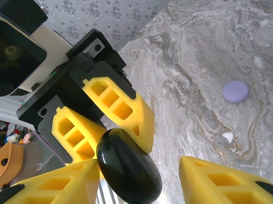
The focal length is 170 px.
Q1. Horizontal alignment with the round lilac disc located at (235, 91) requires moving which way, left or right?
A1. I'm going with right.

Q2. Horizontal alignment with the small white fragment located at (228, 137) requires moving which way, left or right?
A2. I'm going with right.

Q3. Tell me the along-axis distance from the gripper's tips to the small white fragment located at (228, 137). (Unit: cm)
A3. Still 19.8 centimeters.

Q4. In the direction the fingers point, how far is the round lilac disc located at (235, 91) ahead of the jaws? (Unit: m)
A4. 0.246 meters.

